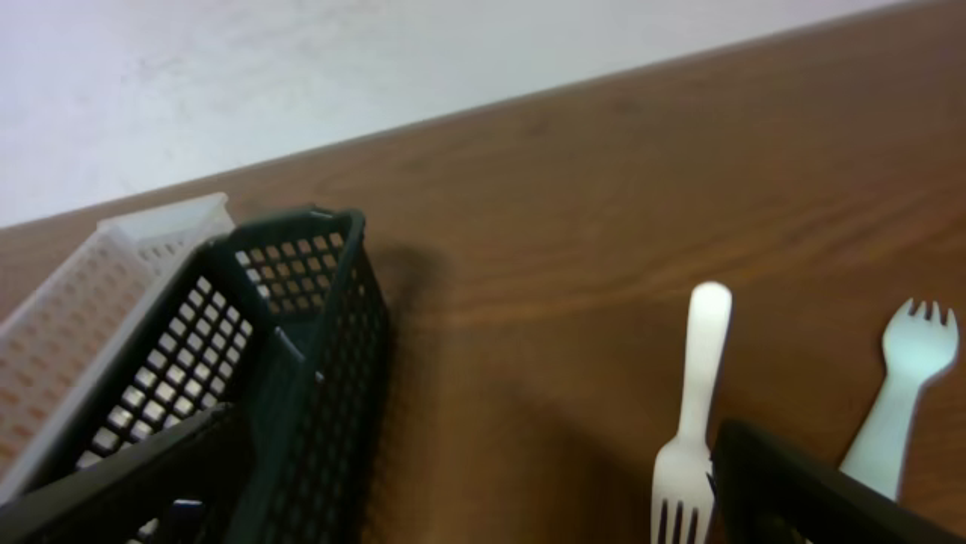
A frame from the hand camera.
<question>If I crop the image to keep only what lies right of the gripper, will the white utensil at 682,497 still be in the crop?</question>
<answer>yes</answer>
<question>If you cut the photo in half but wanted to keep the part of the white basket at 62,333, which half would you keep, right or left?</question>
<answer>left</answer>
